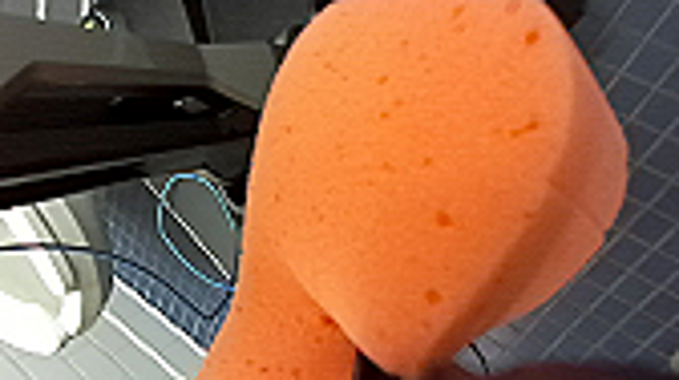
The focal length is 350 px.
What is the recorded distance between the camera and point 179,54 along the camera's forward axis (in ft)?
0.833

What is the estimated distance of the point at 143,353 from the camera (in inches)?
45.87

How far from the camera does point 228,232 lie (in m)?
0.516

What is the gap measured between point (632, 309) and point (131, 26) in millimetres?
918

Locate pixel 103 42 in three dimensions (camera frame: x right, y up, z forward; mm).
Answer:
(-132, 88, 203)

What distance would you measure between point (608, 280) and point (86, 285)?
2.933ft

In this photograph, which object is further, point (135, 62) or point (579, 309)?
point (579, 309)

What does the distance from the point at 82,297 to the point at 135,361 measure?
670mm

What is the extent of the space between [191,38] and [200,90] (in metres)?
0.247

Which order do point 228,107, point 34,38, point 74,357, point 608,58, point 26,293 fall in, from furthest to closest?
1. point 74,357
2. point 26,293
3. point 608,58
4. point 228,107
5. point 34,38

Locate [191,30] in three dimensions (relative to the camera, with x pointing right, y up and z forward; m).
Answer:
(-0.187, 0.221, 0.476)

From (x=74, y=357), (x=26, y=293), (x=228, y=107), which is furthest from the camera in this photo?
(x=74, y=357)

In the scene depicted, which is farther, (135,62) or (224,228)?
(224,228)

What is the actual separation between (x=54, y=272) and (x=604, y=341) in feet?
3.131

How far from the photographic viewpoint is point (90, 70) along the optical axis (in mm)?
195

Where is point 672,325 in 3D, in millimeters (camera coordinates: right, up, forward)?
(564, -217, 574)

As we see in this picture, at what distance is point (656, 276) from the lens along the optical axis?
56.4 cm

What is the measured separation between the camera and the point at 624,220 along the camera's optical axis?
1.827 feet

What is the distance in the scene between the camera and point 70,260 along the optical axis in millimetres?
576

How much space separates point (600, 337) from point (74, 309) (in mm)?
936

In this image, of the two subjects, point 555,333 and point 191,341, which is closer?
point 555,333

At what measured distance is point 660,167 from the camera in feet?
1.704

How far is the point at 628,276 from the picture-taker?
58.0cm
